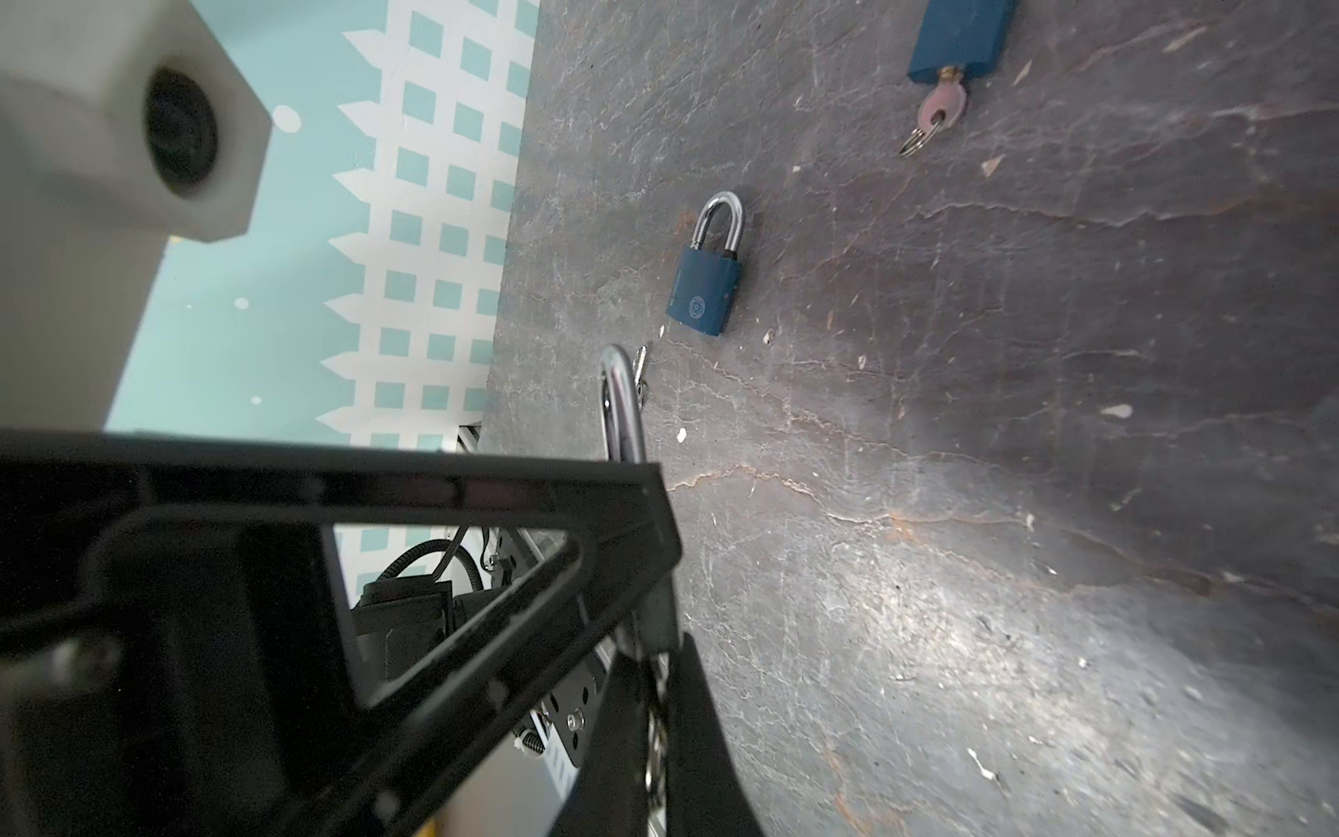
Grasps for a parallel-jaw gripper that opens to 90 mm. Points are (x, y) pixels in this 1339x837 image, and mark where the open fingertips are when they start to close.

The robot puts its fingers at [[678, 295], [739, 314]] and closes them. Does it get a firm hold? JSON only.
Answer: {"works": true}

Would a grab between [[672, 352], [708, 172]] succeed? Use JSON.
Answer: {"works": false, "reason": "slips"}

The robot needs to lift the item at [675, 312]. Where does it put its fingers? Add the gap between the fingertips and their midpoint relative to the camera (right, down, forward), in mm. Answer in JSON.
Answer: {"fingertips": [[704, 349], [724, 185]], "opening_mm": 77, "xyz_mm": [28, -63, 238]}

